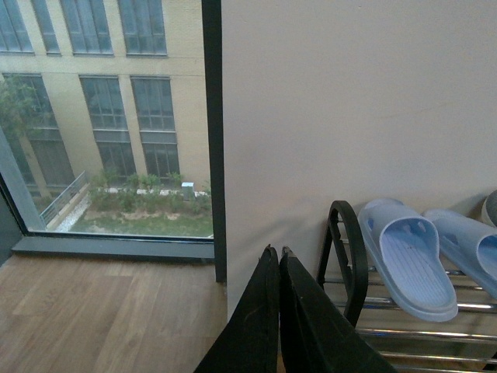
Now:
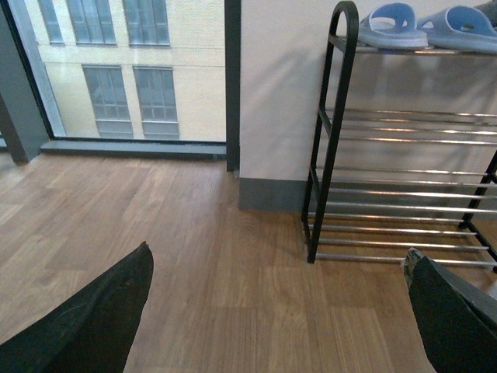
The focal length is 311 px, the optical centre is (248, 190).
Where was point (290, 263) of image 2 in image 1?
hidden
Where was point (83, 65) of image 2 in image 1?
[80, 75]
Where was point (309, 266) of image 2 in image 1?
hidden
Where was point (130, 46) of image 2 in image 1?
[127, 56]
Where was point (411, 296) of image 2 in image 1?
on the gripper
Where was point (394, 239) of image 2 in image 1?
hidden
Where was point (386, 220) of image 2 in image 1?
hidden
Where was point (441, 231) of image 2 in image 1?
hidden
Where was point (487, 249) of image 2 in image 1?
hidden
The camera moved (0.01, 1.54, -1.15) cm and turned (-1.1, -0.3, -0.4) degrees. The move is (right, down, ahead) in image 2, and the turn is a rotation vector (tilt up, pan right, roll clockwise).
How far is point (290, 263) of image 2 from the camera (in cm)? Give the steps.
Match in image 1: hidden, so can't triangulate
Depth by eye ~ 78.3 cm
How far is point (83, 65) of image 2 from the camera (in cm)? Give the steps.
Match in image 1: (80, 75)
Lens distortion: small
Without the rotation = (80, 75) rotated by (1.1, 0.3, 0.4) degrees = (82, 67)
Parallax in y = 67 - 65 = 2 px, too small to triangulate
Depth by eye ~ 134.9 cm
